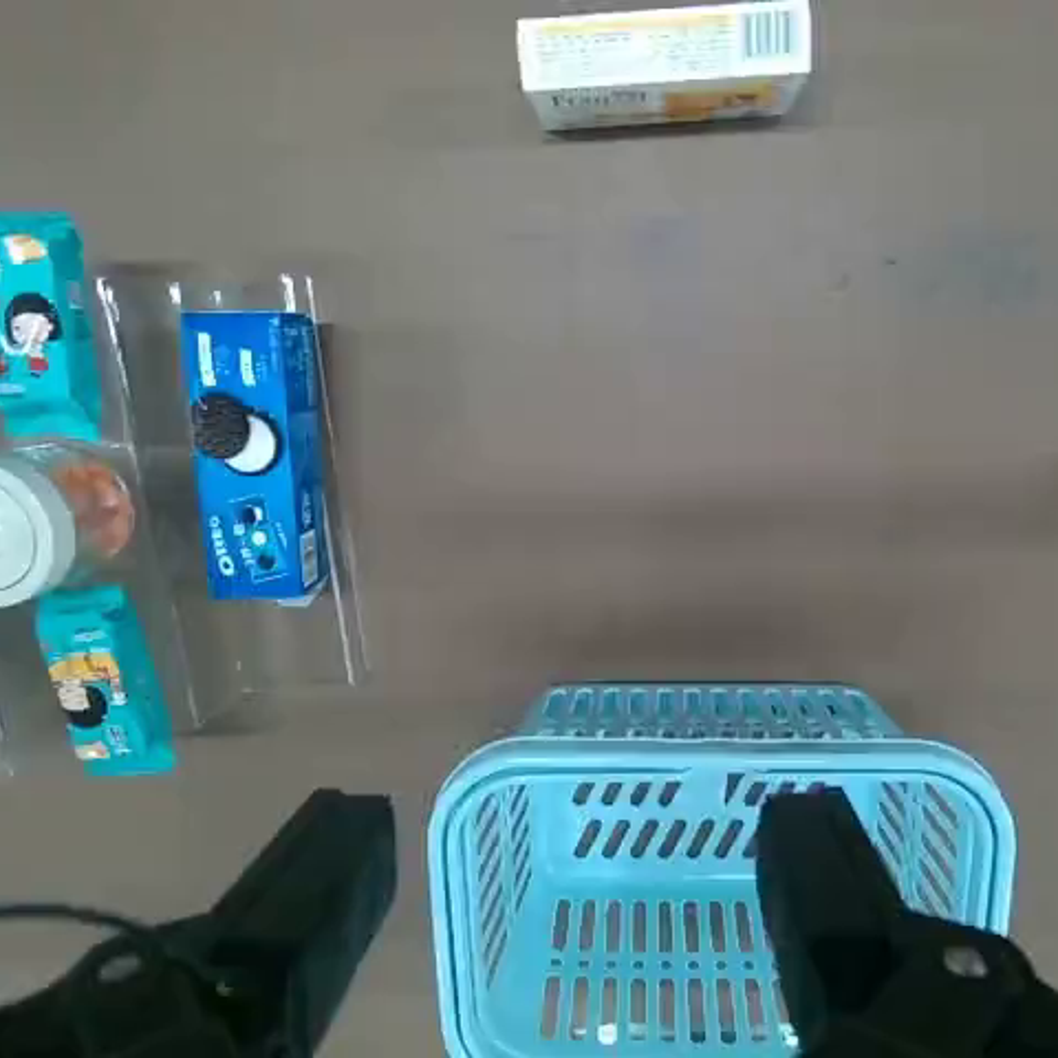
gripper aperture needed for the blue box? Measure in millimeters.
75 mm

How far off is the blue basket from whoever took this picture? Measure in millimeters.
578 mm

Please estimate the real-world length of the blue box, taking its longest visible dimension. Measure in millimeters.
174 mm

Tell me the distance between the camera and the blue box. Measure in millimeters.
515 mm

